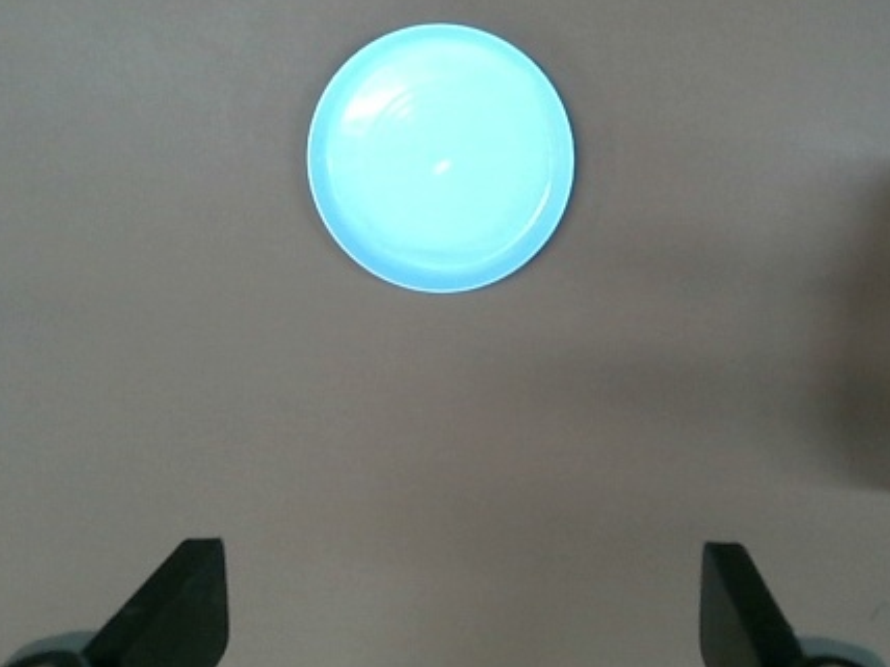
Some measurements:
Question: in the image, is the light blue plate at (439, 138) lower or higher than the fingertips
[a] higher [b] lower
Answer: a

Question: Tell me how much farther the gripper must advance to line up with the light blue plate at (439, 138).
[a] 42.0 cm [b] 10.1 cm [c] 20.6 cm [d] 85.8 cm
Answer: a

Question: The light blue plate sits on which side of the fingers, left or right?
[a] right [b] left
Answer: b

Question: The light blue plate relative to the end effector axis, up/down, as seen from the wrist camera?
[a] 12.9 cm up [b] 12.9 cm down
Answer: a

